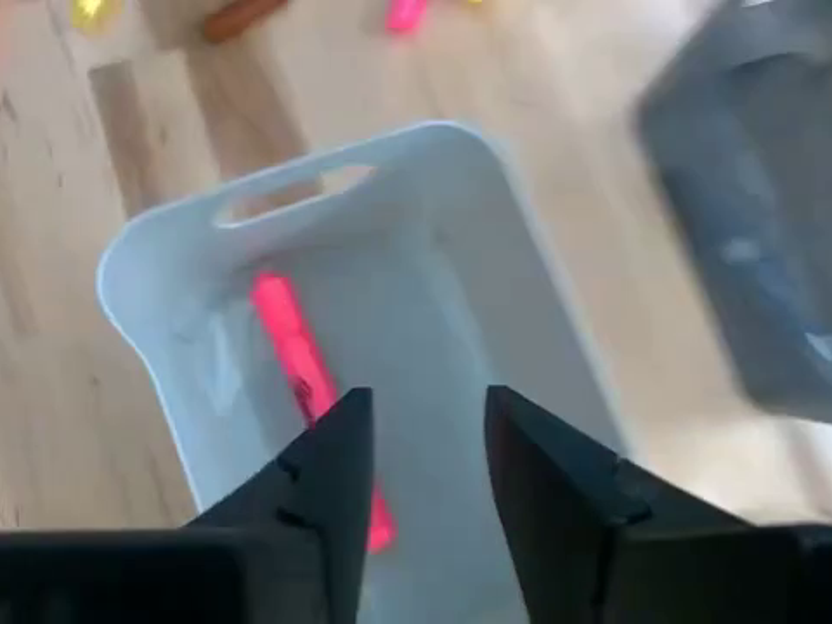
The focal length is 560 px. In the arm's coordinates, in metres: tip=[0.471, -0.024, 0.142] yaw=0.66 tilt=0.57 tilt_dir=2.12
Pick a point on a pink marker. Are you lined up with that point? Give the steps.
Pink marker: at (311, 385)
Spot straight below the gripper: (379, 421)
Error right in the image ≈ -0.030 m
Error up in the image ≈ 0.014 m
Image right, in the arm's axes = (cos(yaw), sin(yaw)) = (cos(0.66), sin(0.66)) = (0.790, 0.613)
Image up, in the arm's axes = (-sin(yaw), cos(yaw)) = (-0.613, 0.790)
Move = error right × image right + error up × image up = -0.030 × (0.790, 0.613) + 0.014 × (-0.613, 0.790) = (-0.032, -0.007) m
Goal = tip + move = (0.471, -0.024) + (-0.032, -0.007) = (0.439, -0.031) m
Length of the move = √((-0.032)² + (-0.007)²) = 0.033 m
Lined up (within 0.02 m)? 0.033 ≥ 0.02, so no
